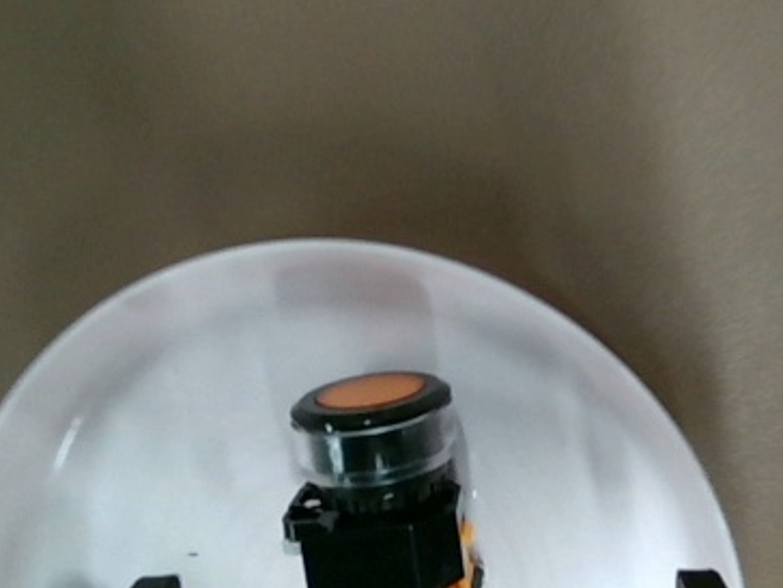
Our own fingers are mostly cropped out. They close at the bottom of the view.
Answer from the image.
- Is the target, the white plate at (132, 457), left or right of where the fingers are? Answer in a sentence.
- Relative to the gripper, the white plate at (132, 457) is on the left.
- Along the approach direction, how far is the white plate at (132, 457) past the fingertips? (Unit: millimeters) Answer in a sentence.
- The along-axis distance from the fingertips to the white plate at (132, 457) works out to 39 millimeters.
